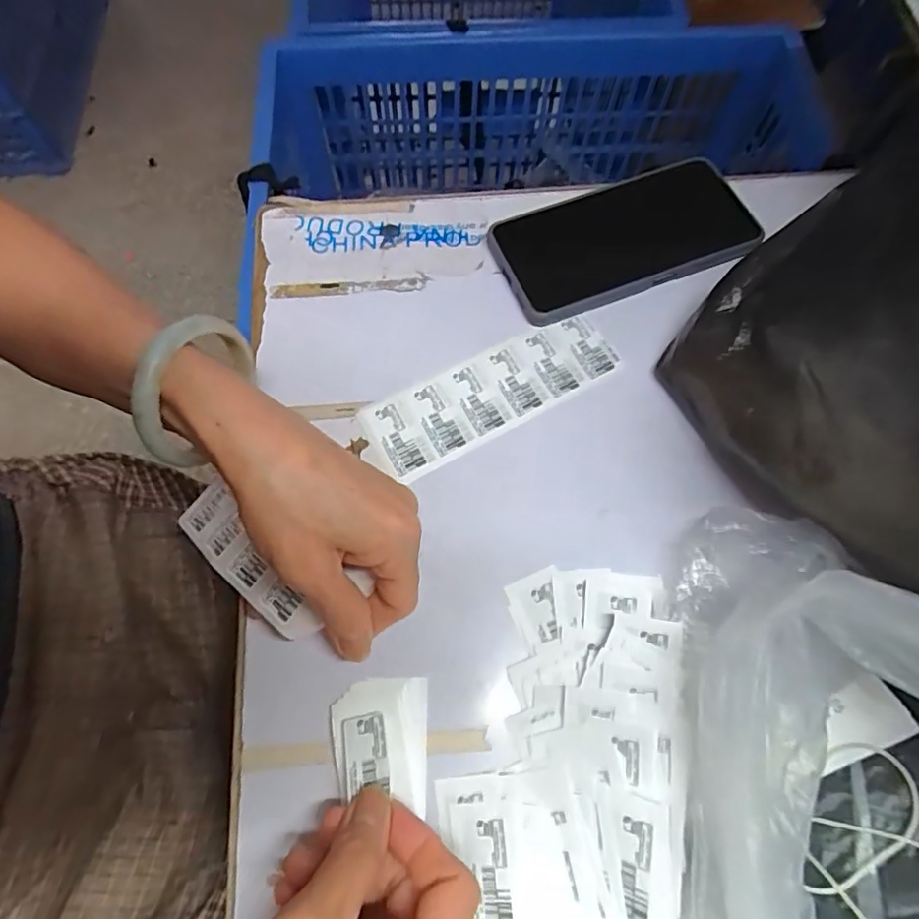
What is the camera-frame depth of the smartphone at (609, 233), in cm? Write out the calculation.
Edges: (507, 281), (743, 202)
True size across the view ≈ 16.3 cm
Size in the image = √((743 − 507)² + (281 − 202)²) = 249 px
Focal length ≈ 550 px
Distance = focal length × true size / size in the image = 550 × 16.3 / 249 = 36.0 cm
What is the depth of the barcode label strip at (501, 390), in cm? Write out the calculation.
Edges: (364, 458), (598, 331)
True size across the view ≈ 15.7 cm
Size in the image = √((598 − 364)² + (458 − 331)²) = 266 px
Distance = focal length × true size / size in the image = 550 × 15.7 / 266 = 32.5 cm
